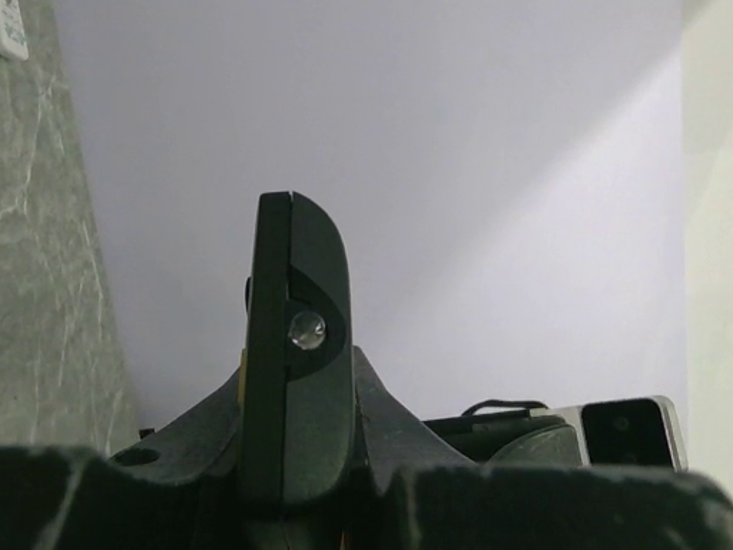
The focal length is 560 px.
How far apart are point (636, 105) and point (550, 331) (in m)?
0.361

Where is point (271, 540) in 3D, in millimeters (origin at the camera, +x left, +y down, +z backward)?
(12, 34, -70)

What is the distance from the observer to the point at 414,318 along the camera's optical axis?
84.5 centimetres

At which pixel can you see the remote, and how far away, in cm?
[7, 12], 53.7 cm

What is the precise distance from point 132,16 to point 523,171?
1.940ft

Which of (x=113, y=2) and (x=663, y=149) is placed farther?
(x=663, y=149)

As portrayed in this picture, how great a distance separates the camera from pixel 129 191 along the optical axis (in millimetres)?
764

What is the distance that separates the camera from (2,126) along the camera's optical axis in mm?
530

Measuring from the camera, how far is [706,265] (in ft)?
3.114

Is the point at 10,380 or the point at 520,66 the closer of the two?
the point at 10,380

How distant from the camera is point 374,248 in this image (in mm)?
821

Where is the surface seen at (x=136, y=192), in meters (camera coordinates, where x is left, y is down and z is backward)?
(0.320, -0.114, -0.765)

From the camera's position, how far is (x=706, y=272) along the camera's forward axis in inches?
37.45

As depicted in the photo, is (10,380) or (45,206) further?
(45,206)

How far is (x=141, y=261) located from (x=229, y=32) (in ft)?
1.116

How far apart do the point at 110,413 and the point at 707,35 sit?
101.9 cm

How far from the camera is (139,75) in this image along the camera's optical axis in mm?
755

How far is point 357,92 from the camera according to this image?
793 mm
